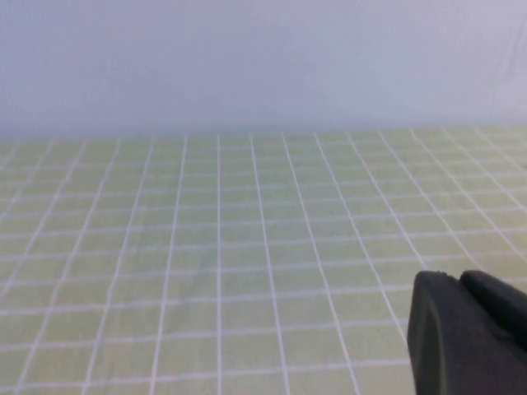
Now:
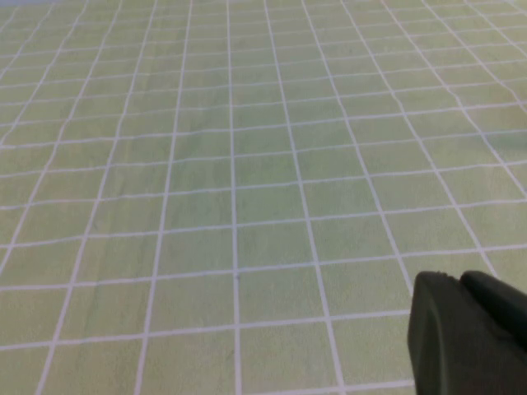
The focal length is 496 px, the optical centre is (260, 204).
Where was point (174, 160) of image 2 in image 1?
[162, 332]
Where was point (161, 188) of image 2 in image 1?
[147, 367]
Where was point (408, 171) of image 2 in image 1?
[386, 355]
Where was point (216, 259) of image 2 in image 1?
out of view
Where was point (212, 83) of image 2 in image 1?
[201, 241]
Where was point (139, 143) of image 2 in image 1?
[128, 310]
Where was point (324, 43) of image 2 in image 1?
[307, 200]
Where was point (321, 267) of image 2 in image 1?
out of view
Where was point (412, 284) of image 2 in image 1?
on the gripper
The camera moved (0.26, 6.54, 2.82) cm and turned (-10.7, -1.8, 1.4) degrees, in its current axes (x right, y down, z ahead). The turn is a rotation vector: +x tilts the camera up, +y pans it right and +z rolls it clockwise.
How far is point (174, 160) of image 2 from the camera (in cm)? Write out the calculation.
Same point in image 1: (162, 332)
Lens distortion: small
Without the rotation = (162, 332) rotated by (10.7, 1.8, -1.4) degrees = (183, 238)
Disparity in y = 238 − 160 = 78 px
Pixels from centre = 238 − 204 = 34 px
Depth = (focal length × move down − pixels from centre × move ahead) / disparity = (496 × 6.54 − 34 × 2.82) / 78 = (3243.84 − 95.88) / 78 = 3147.96 / 78 = 40.4 cm
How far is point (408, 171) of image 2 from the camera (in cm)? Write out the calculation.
Same point in image 1: (386, 355)
Lens distortion: small
Without the rotation = (386, 355) rotated by (10.7, 1.8, -1.4) degrees = (400, 256)
Disparity in y = 256 − 171 = 85 px
Pixels from centre = 256 − 204 = 52 px
Depth = (focal length × move down − pixels from centre × move ahead) / disparity = (496 × 6.54 − 52 × 2.82) / 85 = (3243.84 − 146.64) / 85 = 3097.2 / 85 = 36.4 cm
